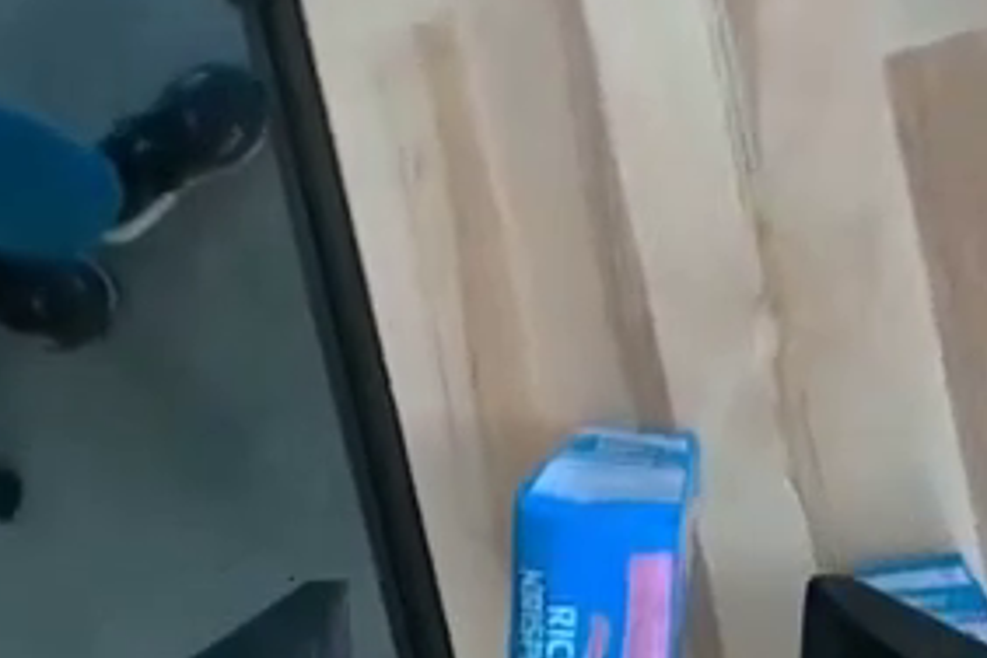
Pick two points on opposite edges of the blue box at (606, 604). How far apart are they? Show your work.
Physical size ≈ 4.2 cm
Opposite edges: (511, 596), (685, 612)
Apparent size = √((685 - 511)² + (612 - 596)²) = 175 px
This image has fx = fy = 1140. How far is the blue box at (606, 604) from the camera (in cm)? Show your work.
Distance from the camera = focal length × physical size / apparent size = 1140 × 4.2 / 175 = 27.4 cm
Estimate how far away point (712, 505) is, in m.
0.389
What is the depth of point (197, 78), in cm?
123.9
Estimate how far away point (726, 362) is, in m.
0.381
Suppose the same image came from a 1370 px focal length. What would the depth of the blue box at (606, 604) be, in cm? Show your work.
Distance from the camera = focal length × physical size / apparent size = 1370 × 4.2 / 175 = 32.9 cm
